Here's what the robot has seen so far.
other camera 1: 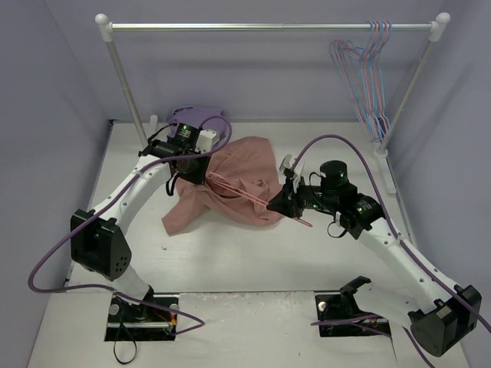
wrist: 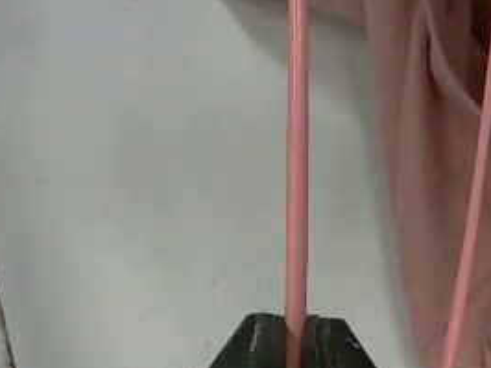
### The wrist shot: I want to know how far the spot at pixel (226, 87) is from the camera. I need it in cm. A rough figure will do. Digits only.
45

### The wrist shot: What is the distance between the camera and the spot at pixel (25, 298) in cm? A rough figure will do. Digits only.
42

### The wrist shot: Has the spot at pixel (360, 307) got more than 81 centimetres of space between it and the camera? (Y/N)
N

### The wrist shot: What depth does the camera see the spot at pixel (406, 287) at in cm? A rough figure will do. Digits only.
36

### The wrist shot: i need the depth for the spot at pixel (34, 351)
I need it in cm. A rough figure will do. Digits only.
41

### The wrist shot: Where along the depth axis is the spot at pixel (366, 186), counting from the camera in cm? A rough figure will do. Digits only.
41

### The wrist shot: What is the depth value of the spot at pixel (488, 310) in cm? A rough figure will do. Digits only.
35

